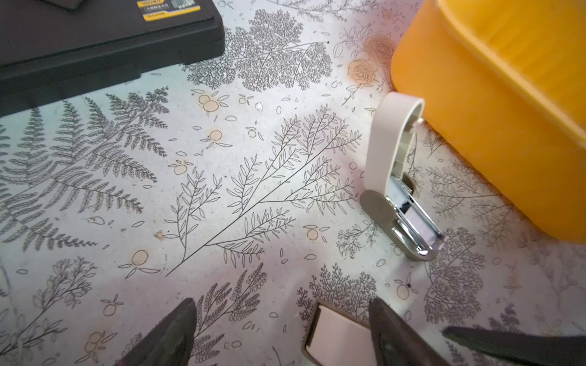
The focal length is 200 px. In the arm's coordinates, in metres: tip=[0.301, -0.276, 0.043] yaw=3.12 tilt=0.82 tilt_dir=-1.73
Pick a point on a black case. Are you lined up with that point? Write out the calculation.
Black case: pixel (68, 54)
Going straight down, the gripper lands at: (274, 299)
Gap right in the picture: about -0.130 m
Gap up in the picture: about 0.134 m
Picture right, in the arm's axes = (cos(yaw), sin(yaw)) = (cos(3.12), sin(3.12)) = (-1.000, 0.022)
Picture up, in the arm's axes = (-sin(yaw), cos(yaw)) = (-0.022, -1.000)
Move = gap right * picture right + gap up * picture up = -0.130 * (-1.000, 0.022) + 0.134 * (-0.022, -1.000) = (0.127, -0.137) m
New position = tip + move = (0.301, -0.276) + (0.127, -0.137) = (0.428, -0.413) m
Distance to move = sqrt(0.127^2 + (-0.137)^2) = 0.187 m
Lined up (within 0.02 m)? 0.187 >= 0.02, so no
